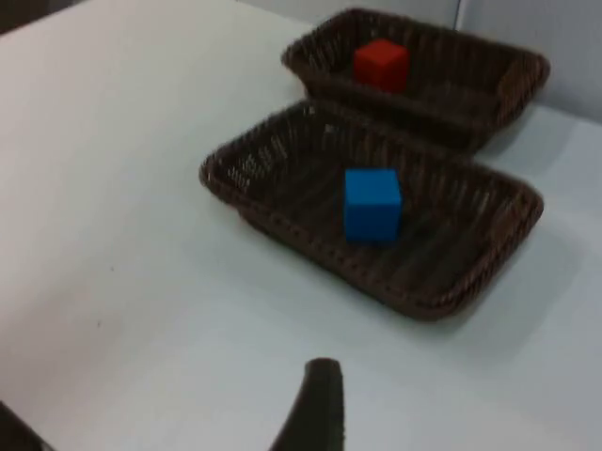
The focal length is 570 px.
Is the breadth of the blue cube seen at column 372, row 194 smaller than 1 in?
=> no
